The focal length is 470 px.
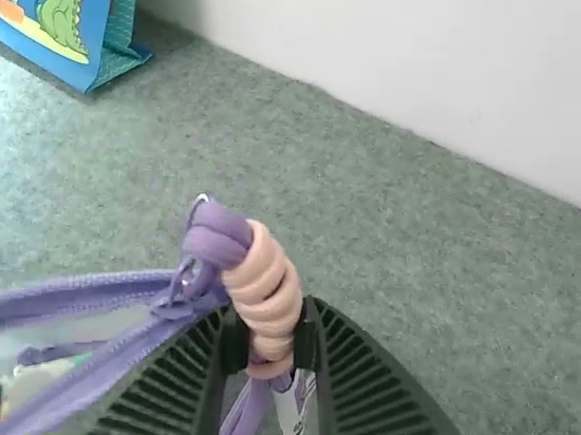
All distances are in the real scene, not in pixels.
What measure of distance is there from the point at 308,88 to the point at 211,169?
0.462ft

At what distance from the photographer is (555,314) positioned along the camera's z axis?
1.110 ft

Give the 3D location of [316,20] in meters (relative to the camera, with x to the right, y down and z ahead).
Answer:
(0.023, -0.177, 0.431)

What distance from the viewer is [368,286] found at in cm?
35.1

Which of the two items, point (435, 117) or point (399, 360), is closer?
point (399, 360)

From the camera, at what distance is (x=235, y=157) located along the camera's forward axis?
0.43 metres

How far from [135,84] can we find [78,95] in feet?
0.18

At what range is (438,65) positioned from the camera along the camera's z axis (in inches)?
15.34

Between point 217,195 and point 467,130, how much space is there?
0.22m

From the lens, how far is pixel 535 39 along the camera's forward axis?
1.093 feet

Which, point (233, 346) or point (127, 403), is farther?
point (233, 346)

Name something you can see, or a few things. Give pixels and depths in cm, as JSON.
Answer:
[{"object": "blue gift bag", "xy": [62, 15], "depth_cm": 45.9}]

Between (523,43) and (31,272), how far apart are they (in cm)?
39.4

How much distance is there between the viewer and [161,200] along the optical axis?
0.40 meters

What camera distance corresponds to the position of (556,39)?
0.33 meters

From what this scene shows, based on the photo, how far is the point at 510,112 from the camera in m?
0.38

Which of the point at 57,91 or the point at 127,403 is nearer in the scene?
the point at 127,403

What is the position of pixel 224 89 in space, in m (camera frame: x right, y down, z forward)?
(-0.066, -0.129, 0.481)
